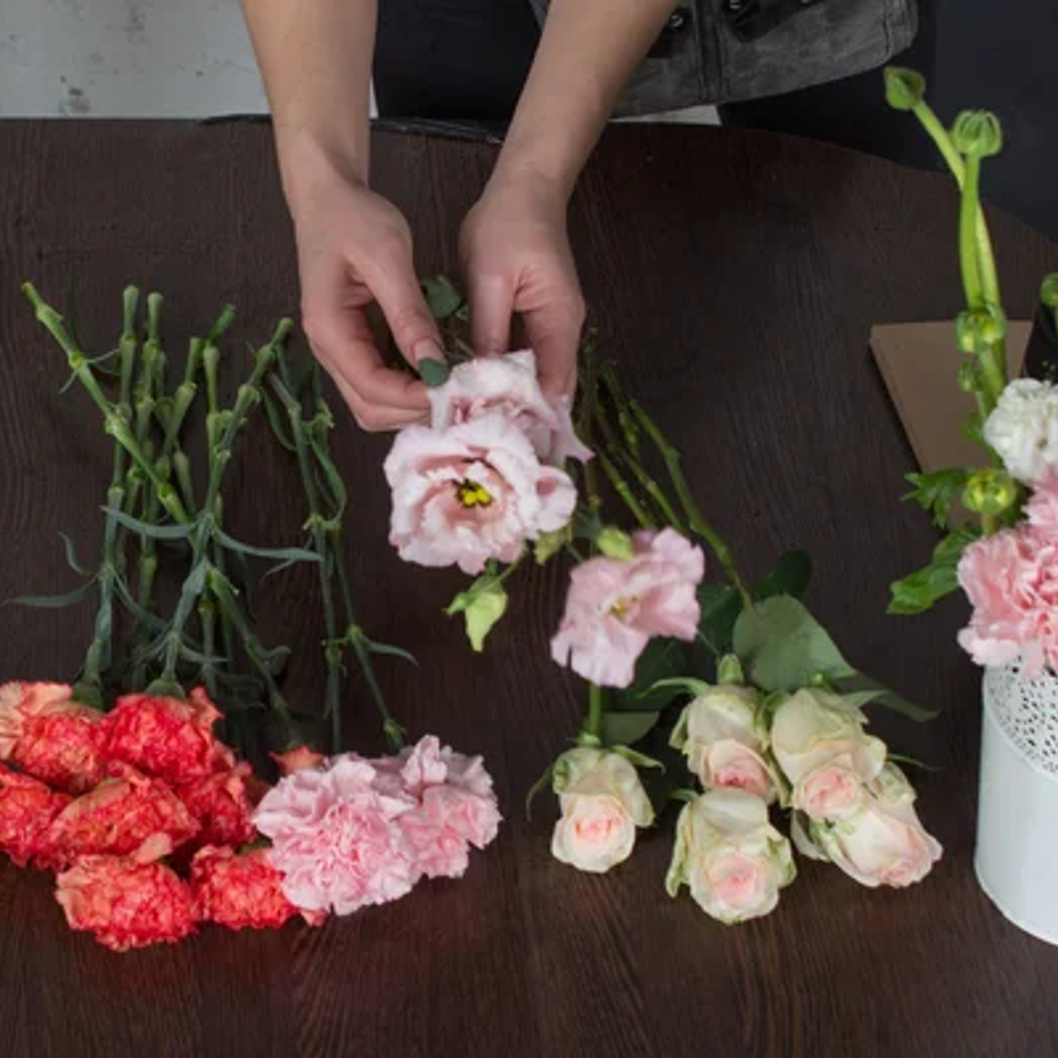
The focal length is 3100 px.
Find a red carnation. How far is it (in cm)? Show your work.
Position in the image: (125, 818)
Endpoints: (51, 826), (189, 813)
Span in pixels = sqrt((189 - 51)^2 + (826 - 813)^2) = 139 px
Real span ≈ 6.5 cm
Depth = focal length * real span / span in pixels = 3100 * 6.5 / 139 = 145.0 cm
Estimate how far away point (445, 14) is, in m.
2.107
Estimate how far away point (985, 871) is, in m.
1.524
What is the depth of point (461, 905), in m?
1.518
